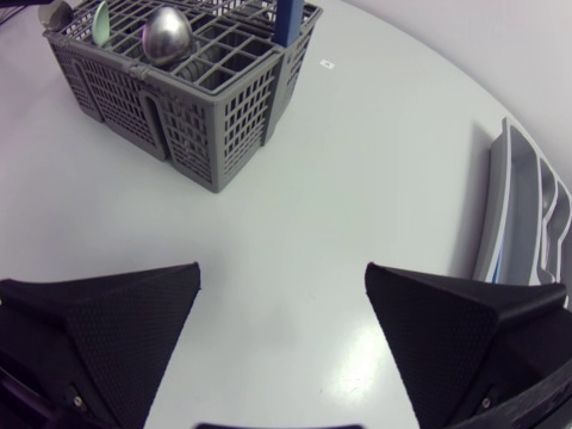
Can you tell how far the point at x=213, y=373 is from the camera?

The camera is 0.178 m from the point at x=213, y=373.

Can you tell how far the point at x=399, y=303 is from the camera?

The camera is 0.077 m from the point at x=399, y=303.

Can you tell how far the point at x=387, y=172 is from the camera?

The camera is 0.275 m from the point at x=387, y=172.

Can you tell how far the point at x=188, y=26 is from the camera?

The camera is 0.116 m from the point at x=188, y=26.

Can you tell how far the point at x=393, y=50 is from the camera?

The camera is 0.382 m from the point at x=393, y=50.

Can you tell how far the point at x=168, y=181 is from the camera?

The camera is 0.226 m from the point at x=168, y=181.

